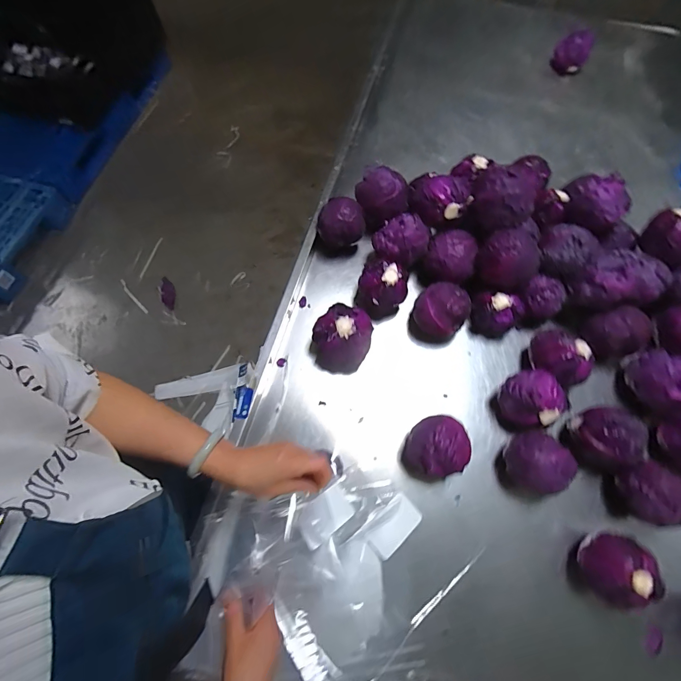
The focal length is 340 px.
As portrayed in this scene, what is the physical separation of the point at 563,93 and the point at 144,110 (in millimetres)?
2302

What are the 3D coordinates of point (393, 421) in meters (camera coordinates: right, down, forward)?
(0.106, 0.162, 0.685)

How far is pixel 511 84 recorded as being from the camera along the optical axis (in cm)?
106.7

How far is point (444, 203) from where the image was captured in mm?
705

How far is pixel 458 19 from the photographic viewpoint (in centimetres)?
113.8

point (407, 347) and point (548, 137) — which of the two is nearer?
point (407, 347)

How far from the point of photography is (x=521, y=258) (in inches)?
25.95

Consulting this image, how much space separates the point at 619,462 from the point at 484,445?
22.2 cm

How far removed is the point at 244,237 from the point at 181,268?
362 millimetres

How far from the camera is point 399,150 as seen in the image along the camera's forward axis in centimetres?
96.5

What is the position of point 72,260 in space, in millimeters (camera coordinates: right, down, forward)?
(-1376, -409, 1761)

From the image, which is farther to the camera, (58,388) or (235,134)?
(235,134)

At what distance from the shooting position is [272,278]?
66.80 inches

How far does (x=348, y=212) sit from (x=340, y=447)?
491mm

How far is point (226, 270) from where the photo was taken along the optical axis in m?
1.768

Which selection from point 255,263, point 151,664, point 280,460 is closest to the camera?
point 151,664

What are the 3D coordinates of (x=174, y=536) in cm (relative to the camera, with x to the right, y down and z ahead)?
(-20.7, 24.5, 42.9)

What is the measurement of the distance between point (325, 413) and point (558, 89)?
123.9 centimetres

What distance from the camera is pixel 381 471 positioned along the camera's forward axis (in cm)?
64.7

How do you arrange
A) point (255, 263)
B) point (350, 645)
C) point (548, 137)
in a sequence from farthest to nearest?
point (255, 263), point (548, 137), point (350, 645)

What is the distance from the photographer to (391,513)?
618 mm

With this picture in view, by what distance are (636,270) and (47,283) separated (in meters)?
2.282

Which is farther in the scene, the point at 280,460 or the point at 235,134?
the point at 235,134
